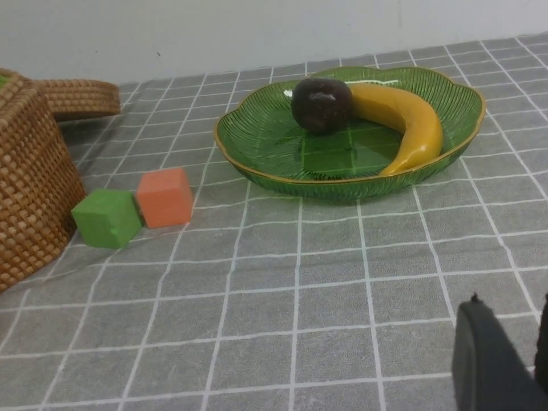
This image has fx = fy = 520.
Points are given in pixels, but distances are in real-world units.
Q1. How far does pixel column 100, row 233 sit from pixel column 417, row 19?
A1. 20.7 in.

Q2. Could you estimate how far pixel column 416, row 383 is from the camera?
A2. 11.3 in.

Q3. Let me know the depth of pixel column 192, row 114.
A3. 26.1 in.

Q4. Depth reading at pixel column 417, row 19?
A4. 28.3 in.

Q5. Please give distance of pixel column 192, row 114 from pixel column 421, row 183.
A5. 13.0 in.

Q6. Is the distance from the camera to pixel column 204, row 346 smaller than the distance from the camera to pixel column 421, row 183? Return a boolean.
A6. True

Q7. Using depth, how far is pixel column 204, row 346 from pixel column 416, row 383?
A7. 5.4 in.

